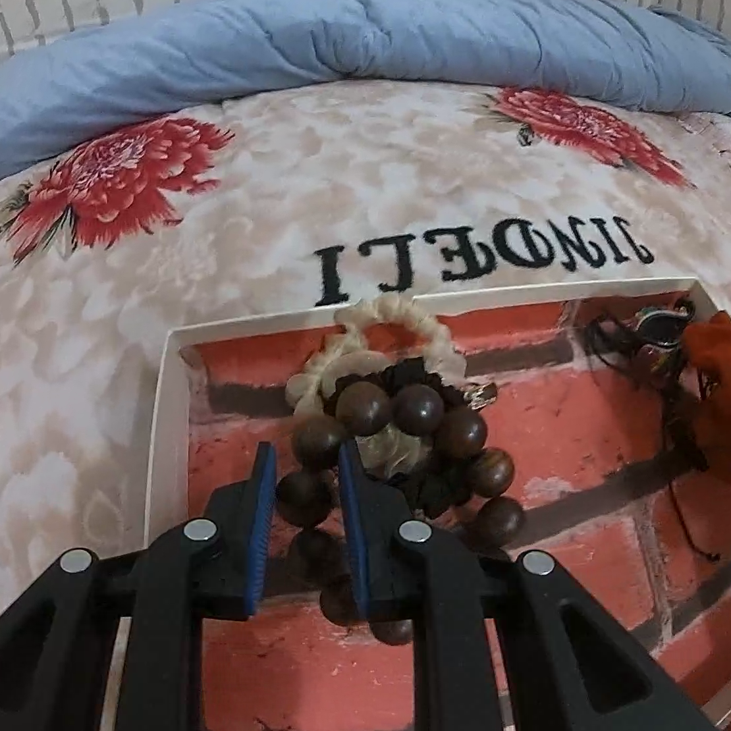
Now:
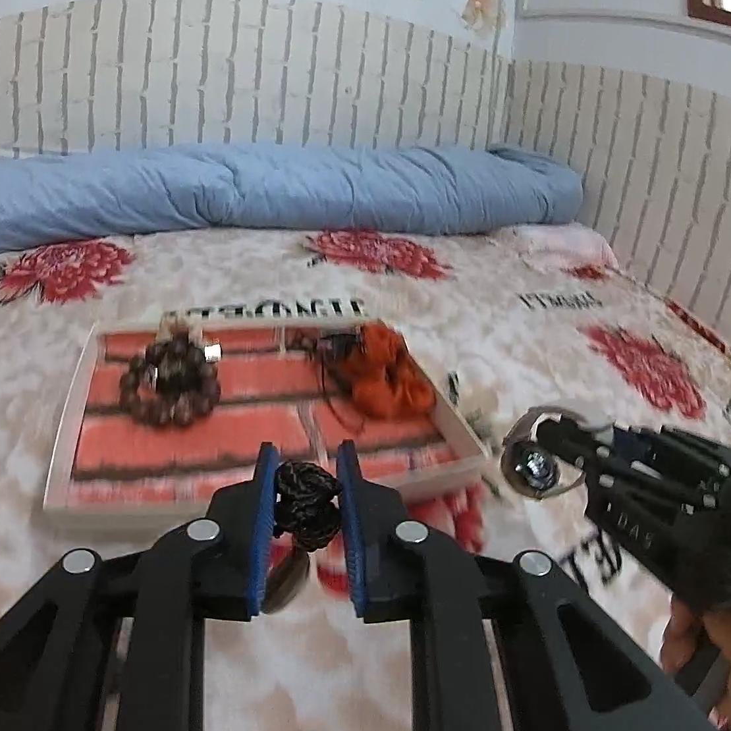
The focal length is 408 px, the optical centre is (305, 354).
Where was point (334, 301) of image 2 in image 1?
[597, 221]
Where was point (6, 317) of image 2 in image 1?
[16, 294]
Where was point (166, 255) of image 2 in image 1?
[284, 128]
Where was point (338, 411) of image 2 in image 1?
[684, 514]
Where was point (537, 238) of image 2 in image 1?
out of view
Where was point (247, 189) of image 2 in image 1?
[392, 26]
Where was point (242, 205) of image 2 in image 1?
[388, 47]
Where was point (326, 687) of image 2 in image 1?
out of view
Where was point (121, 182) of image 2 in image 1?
[189, 31]
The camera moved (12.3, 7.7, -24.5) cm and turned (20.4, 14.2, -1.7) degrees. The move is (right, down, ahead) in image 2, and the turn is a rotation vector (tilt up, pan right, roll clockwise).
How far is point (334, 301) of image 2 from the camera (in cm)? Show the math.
Same point in image 1: (597, 221)
Lens distortion: too large to triangulate
Estimated depth ≈ 56.4 cm
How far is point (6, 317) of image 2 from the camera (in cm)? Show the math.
Same point in image 1: (16, 294)
Lens distortion: too large to triangulate
Estimated depth ≈ 44.3 cm
